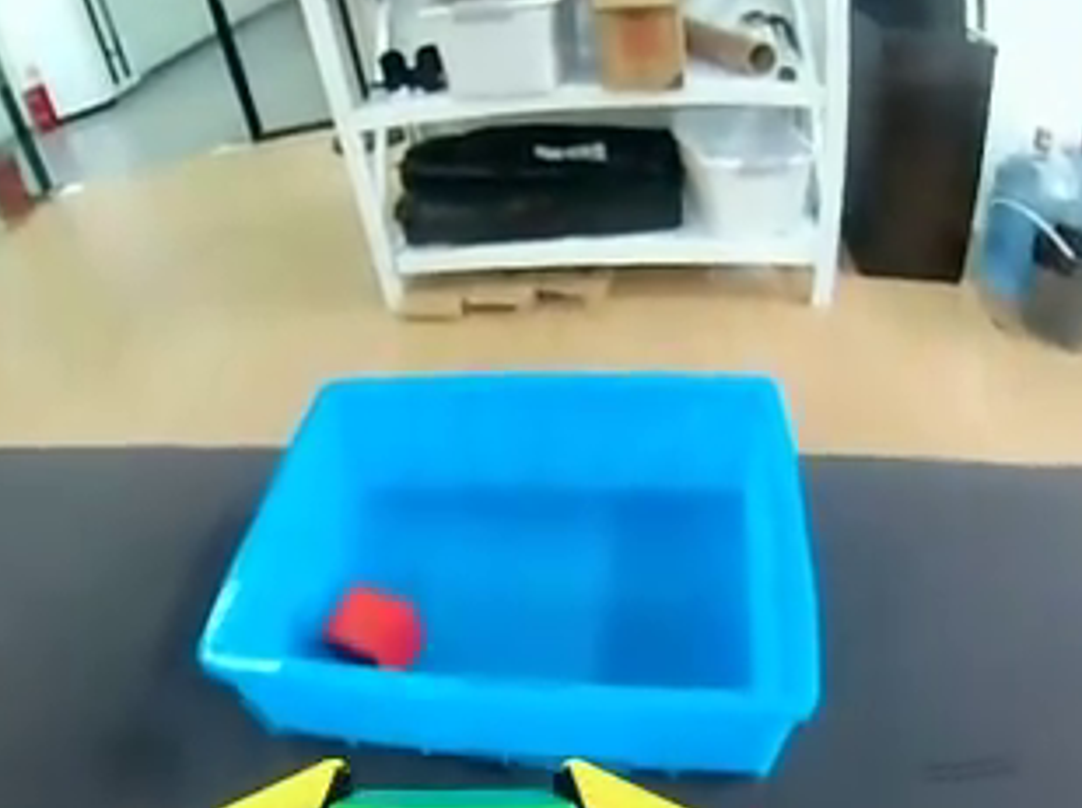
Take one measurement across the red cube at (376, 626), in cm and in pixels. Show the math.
Actual size ~ 4.1 cm
Endpoints: (332, 612), (422, 642)
Size in the image = sqrt((422 - 332)**2 + (642 - 612)**2) = 95 px
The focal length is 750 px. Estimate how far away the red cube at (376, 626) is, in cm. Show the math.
Depth = focal length * actual size / size in the image = 750 * 4.1 / 95 = 32.4 cm
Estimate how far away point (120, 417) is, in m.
1.820
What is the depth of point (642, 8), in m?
1.184
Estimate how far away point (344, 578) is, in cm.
37.1
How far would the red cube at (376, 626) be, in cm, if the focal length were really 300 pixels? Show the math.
Depth = focal length * actual size / size in the image = 300 * 4.1 / 95 = 12.9 cm
